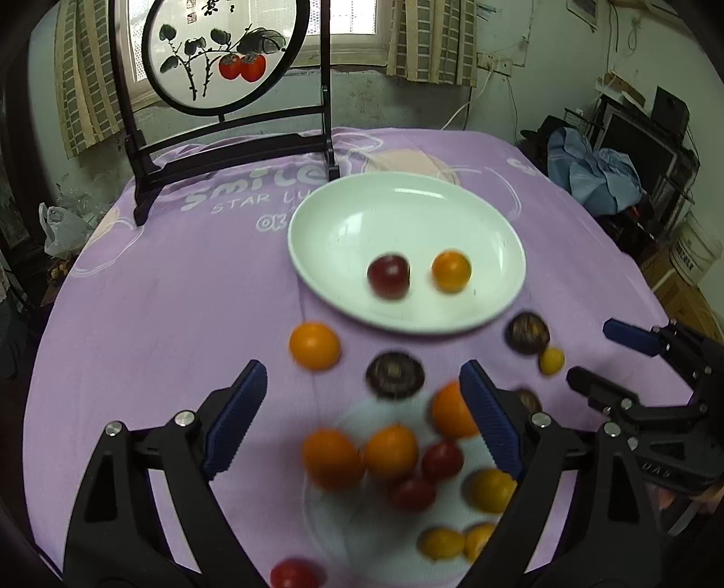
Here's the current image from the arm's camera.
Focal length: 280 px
Question: For the surface at (255,383) and the surface at (167,263), which is farther from the camera?
Answer: The surface at (167,263).

Question: Estimate the distance from the camera to the surface at (501,393). (in centimeters)
Answer: 8.4 centimeters.

Question: Which object has the greater depth, the surface at (203,98) or the surface at (279,82)?
Answer: The surface at (279,82).

